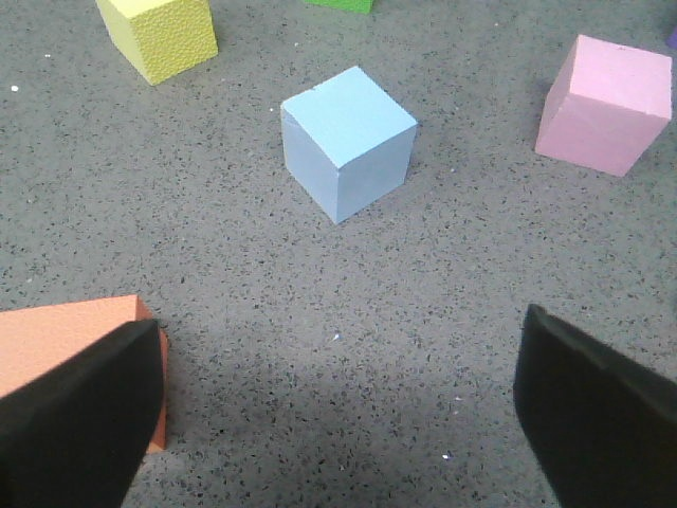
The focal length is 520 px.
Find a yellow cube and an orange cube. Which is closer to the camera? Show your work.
Yellow cube: at (160, 36), depth ≈ 37.1 cm
Orange cube: at (63, 343), depth ≈ 22.8 cm
Compare the depths: 22.8 < 37.1
Closer: orange cube
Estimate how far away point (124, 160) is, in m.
0.36
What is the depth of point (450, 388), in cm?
28.5
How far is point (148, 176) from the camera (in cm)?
35.3
